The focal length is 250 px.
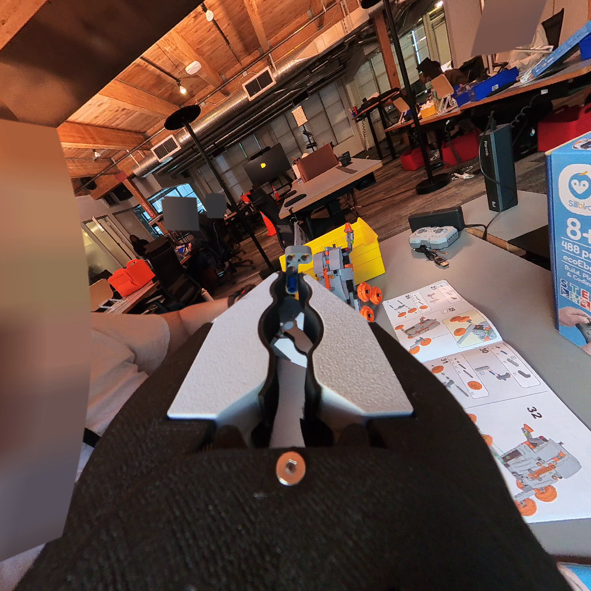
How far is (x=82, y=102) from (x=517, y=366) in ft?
11.94

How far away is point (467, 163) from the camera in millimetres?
3161

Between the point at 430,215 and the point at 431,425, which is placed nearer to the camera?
the point at 431,425

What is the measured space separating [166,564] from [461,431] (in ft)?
0.21

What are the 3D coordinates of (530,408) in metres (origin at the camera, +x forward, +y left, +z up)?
(0.263, -0.249, -0.119)

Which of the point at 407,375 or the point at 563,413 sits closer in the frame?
the point at 407,375

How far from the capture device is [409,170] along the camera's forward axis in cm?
420.1

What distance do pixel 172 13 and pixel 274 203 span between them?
5.706ft

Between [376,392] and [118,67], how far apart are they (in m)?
3.39

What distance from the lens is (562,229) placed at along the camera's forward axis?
0.785 ft

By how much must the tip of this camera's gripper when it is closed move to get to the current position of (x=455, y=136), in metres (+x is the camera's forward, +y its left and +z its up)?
(3.377, -2.278, 2.255)

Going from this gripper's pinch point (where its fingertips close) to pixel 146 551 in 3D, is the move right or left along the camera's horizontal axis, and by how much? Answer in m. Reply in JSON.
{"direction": "left", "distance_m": 0.023}

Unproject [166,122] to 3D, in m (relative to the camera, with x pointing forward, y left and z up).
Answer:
(2.380, 1.236, 1.656)

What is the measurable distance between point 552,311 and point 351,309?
40.6 cm

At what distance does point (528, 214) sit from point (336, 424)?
711 millimetres

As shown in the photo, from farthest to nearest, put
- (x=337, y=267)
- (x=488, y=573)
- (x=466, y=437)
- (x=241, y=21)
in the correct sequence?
1. (x=241, y=21)
2. (x=337, y=267)
3. (x=466, y=437)
4. (x=488, y=573)

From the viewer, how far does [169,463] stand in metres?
0.05

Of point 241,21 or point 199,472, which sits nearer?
point 199,472

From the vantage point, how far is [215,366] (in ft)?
0.25

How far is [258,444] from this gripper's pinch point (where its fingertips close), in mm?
327

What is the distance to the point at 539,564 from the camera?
0.137 ft

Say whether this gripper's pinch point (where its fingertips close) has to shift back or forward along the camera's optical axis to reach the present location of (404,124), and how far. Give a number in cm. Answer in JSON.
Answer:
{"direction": "forward", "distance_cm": 341.4}

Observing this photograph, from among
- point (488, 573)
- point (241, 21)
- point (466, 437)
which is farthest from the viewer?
point (241, 21)

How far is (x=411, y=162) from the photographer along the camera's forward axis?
4.00 metres

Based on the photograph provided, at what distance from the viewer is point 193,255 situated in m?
3.55

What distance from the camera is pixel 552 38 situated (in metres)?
2.47

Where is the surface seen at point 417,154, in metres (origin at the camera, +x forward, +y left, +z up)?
(3.949, -1.949, 2.243)
